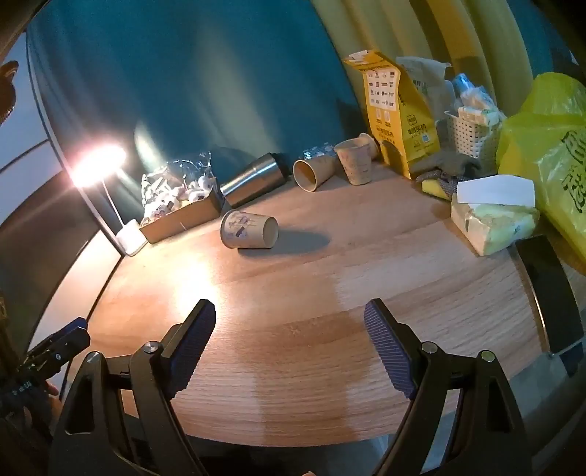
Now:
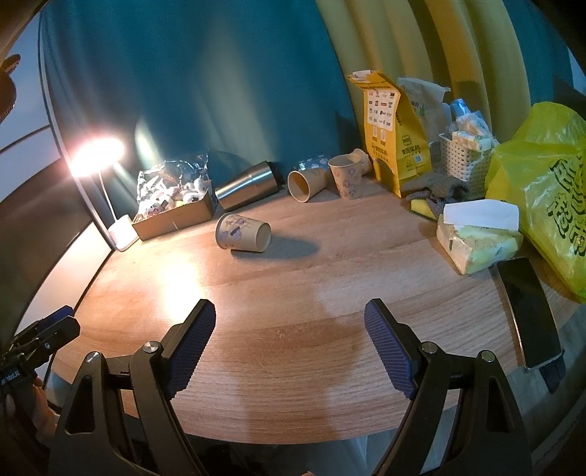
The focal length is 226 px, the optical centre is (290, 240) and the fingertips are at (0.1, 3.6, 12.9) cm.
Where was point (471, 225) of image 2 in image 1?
[486, 202]
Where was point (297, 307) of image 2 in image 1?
[310, 301]
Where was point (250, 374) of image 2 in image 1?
[265, 374]
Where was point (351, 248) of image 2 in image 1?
[364, 236]
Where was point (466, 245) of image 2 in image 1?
[483, 225]
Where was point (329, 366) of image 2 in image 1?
[347, 362]
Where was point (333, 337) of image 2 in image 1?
[350, 331]
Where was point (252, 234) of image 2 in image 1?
[258, 231]
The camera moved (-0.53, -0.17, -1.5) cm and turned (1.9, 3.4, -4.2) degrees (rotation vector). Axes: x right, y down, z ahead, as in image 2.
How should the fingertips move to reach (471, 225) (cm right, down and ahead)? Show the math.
Match in image 1: (486, 202)
Lens distortion: too large to triangulate
Depth ≈ 22.8 cm
Right of the camera ≈ 23.8 cm
Down from the camera ≈ -2.0 cm
Offset = (right, down, depth) - fingertips = (23.8, -2.0, 22.8) - (0.1, 3.6, 12.9) = (23.7, -5.6, 9.9) cm
Between the fingers? no
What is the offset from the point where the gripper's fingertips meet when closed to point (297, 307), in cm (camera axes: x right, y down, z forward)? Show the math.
Match in image 1: (310, 301)
Lens distortion: small
Without the rotation = (310, 301) rotated by (-1.9, -3.4, 4.2) degrees = (292, 310)
Shift in x = 292 - 297 = -5 px, too small to triangulate
Depth ≈ 29.1 cm
Right of the camera ≈ 0.8 cm
Down from the camera ≈ 8.9 cm
Offset = (right, down, depth) - fingertips = (0.8, 8.9, 29.1) - (0.1, 3.6, 12.9) = (0.7, 5.3, 16.2) cm
Between the fingers? no
